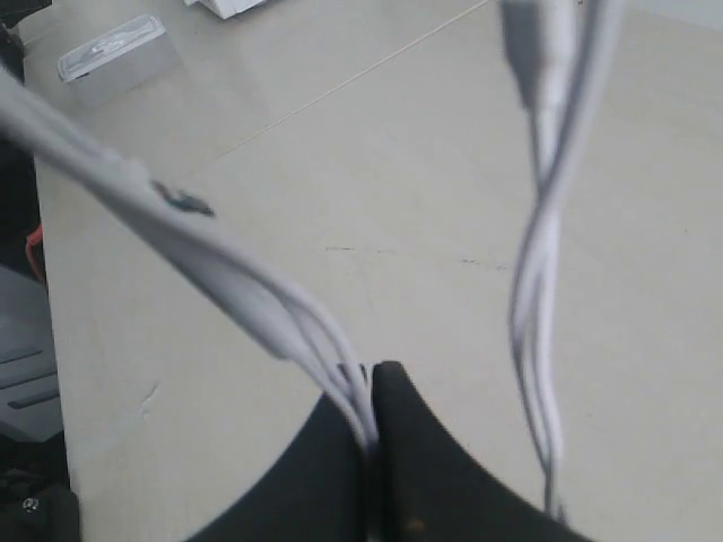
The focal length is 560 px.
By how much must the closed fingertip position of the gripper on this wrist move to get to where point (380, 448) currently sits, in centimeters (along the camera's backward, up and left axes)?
(2.3, -0.1, -0.2)

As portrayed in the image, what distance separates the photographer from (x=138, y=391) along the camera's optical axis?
46.5 cm

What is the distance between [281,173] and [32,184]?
1.807ft

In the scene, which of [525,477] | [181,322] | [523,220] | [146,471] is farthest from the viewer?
[181,322]

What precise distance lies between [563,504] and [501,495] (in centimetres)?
27.8

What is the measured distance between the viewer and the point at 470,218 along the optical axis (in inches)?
19.00

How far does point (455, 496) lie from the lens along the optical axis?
7.0 cm

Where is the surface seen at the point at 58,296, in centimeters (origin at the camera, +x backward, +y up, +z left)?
(-59.6, -5.0, 32.0)

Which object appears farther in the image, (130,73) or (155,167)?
(130,73)

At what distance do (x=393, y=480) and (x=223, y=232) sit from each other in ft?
1.738

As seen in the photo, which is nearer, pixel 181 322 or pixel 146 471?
pixel 146 471

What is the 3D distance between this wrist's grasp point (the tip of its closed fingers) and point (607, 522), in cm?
24.3

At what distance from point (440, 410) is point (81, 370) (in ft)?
1.086

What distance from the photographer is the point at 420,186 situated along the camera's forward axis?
0.533 metres

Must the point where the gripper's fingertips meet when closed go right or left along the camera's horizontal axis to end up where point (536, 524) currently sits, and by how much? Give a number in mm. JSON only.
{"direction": "right", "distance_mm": 18}

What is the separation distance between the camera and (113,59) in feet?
2.971

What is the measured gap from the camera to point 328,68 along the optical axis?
0.768 meters

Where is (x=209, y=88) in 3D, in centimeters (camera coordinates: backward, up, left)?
(-84.2, 24.2, 22.6)

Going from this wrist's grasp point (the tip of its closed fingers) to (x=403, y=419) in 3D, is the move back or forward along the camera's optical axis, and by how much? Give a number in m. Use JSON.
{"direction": "back", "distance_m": 0.029}

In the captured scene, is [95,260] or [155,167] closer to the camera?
[95,260]

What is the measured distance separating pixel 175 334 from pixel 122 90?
1.979ft

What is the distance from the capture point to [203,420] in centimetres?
42.3

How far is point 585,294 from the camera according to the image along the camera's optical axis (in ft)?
1.296

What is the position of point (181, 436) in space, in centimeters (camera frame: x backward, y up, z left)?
(-42.0, -14.0, 13.3)

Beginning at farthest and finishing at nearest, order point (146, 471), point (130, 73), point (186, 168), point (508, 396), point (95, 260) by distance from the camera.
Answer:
point (130, 73)
point (186, 168)
point (95, 260)
point (146, 471)
point (508, 396)

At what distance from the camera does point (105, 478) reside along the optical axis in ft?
1.363

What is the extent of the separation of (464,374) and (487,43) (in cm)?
45.6
